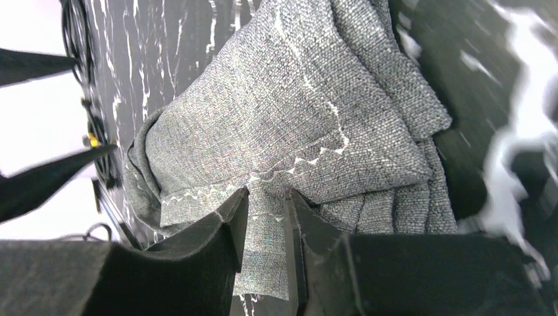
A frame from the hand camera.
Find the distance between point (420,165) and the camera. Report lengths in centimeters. 9.6
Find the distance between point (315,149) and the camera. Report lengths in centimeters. 12.3
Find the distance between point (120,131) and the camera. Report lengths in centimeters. 41.2
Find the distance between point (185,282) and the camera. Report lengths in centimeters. 6.3
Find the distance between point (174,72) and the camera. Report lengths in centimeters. 24.1
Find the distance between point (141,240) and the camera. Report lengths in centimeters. 45.4
